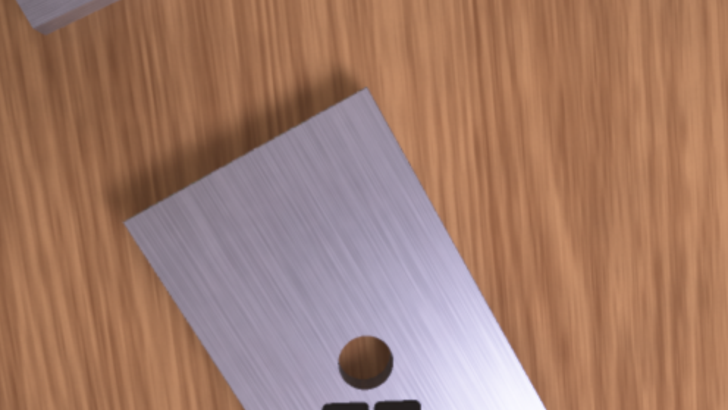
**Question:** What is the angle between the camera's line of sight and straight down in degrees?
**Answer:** 3°.

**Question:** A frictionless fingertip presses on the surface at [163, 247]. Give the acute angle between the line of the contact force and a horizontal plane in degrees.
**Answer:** 90°.

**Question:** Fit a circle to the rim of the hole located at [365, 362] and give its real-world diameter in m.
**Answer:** 0.020 metres.

